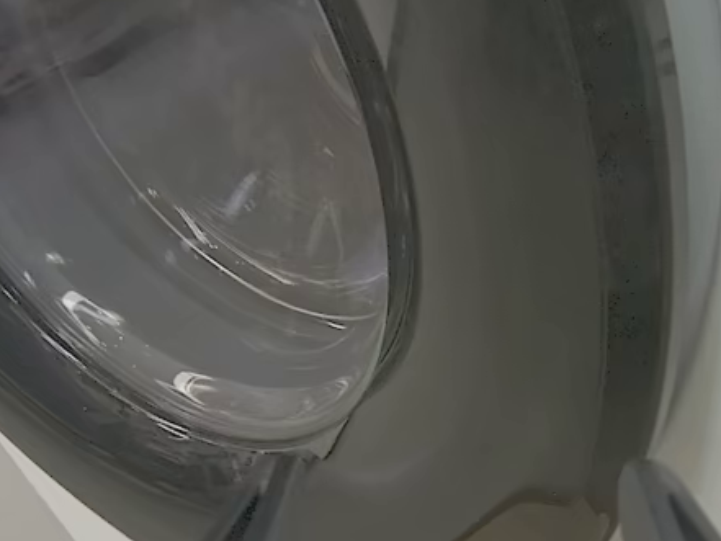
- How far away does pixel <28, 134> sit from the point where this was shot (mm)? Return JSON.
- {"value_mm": 426}
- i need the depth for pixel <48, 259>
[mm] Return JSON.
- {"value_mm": 436}
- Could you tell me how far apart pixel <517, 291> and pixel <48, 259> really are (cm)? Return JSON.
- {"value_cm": 31.9}
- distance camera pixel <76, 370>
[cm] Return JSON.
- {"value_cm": 42.8}
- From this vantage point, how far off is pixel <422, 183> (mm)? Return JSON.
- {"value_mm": 191}
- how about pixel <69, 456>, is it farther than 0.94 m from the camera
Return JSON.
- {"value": false}
